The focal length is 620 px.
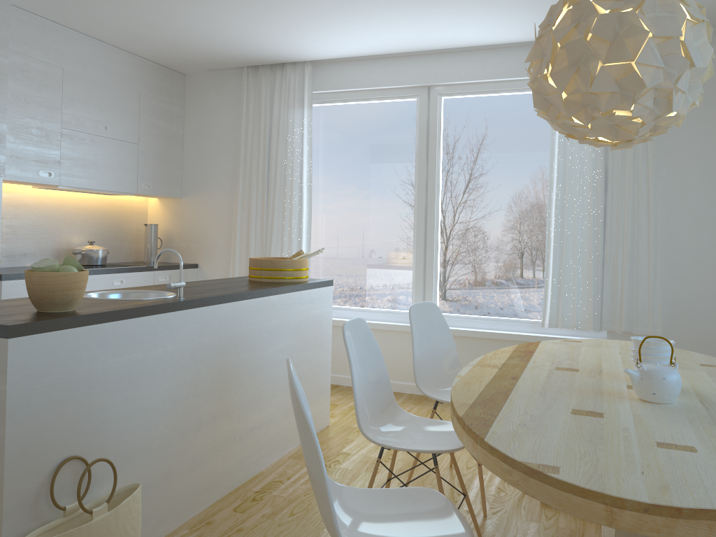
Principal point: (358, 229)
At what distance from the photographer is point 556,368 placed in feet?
8.21

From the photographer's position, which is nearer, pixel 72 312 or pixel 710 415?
pixel 710 415

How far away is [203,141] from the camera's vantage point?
5683 mm

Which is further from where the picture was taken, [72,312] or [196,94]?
[196,94]

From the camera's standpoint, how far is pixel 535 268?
468 centimetres

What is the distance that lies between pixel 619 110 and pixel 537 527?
179cm

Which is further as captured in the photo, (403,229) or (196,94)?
(196,94)

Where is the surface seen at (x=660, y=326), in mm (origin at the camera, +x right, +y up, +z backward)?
(2055, -662, -4205)

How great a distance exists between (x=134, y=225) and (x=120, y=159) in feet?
2.98

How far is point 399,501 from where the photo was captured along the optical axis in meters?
1.83

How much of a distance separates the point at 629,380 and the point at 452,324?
2.58 metres

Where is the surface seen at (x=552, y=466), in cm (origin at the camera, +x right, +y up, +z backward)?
(44, -54, -141)

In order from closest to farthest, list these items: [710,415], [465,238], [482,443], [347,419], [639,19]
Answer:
[482,443] → [710,415] → [639,19] → [347,419] → [465,238]

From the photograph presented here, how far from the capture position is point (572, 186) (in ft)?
14.5

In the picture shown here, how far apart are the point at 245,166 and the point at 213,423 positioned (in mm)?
3012

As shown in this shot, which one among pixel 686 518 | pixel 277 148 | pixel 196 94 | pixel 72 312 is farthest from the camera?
pixel 196 94

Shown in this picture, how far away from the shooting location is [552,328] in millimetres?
4597

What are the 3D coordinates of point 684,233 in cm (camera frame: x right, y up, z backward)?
(223, -3, -424)

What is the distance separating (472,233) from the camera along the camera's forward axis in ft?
16.0

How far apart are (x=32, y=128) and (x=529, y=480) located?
4050 mm

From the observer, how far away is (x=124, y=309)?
7.46 ft

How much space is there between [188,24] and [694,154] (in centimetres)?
362

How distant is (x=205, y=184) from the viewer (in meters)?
5.66
